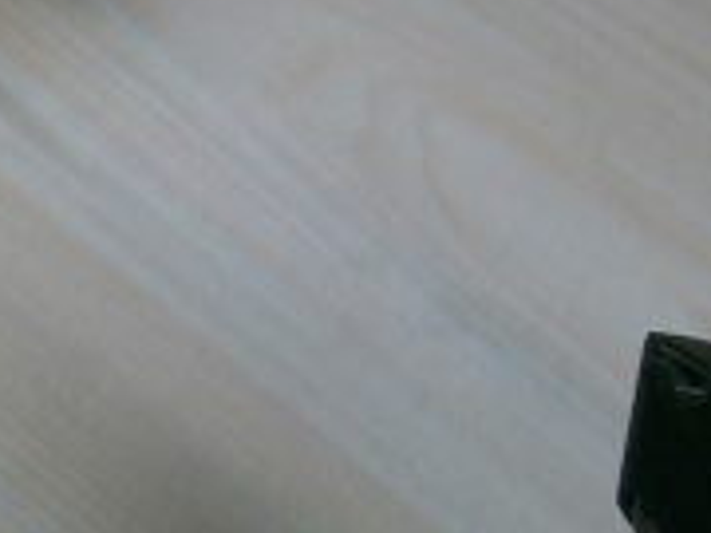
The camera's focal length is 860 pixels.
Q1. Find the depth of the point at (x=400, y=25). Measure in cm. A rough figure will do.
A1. 20 cm

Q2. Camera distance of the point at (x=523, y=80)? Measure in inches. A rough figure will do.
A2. 8 in

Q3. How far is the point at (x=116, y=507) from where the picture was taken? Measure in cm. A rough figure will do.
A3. 15 cm

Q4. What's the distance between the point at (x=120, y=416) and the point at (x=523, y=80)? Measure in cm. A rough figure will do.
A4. 11 cm

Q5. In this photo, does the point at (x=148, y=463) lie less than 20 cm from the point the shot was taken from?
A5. yes

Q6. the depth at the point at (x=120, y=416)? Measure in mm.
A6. 157 mm

